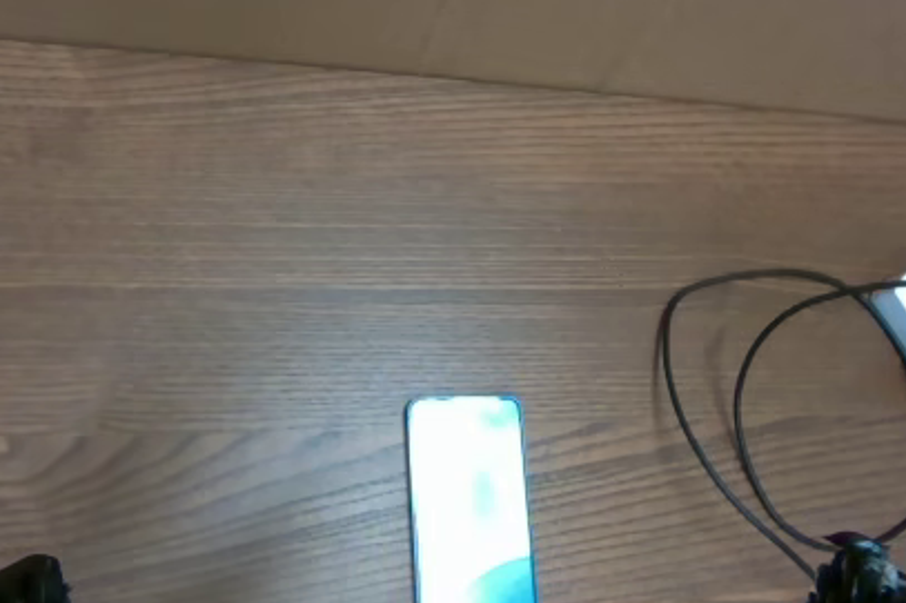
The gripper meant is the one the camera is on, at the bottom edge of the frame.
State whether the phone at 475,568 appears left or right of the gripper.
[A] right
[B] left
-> [A] right
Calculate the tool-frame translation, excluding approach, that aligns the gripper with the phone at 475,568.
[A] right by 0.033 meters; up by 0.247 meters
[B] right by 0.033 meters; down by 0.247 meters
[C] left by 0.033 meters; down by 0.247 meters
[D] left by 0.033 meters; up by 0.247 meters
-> [B] right by 0.033 meters; down by 0.247 meters
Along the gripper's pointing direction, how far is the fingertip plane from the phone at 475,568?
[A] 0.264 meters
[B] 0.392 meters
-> [A] 0.264 meters
